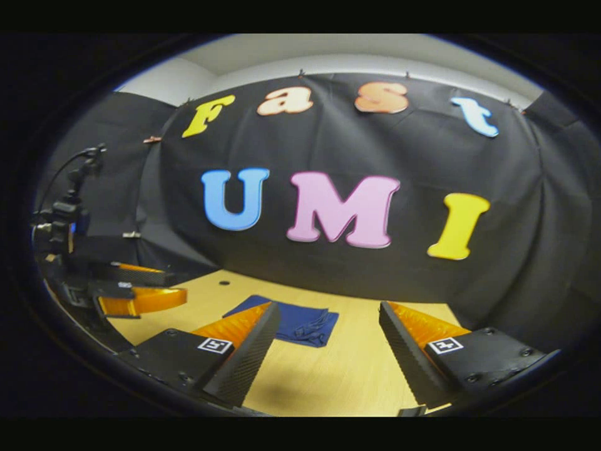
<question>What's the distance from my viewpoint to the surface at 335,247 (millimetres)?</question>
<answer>678 millimetres</answer>
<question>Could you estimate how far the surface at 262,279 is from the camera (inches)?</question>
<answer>32.9 inches</answer>
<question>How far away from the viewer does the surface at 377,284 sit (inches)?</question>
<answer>25.6 inches</answer>
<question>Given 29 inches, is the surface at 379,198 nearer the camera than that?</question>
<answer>yes</answer>
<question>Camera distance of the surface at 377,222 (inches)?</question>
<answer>23.6 inches</answer>
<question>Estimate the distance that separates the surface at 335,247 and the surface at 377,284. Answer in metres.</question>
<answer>0.218 metres</answer>
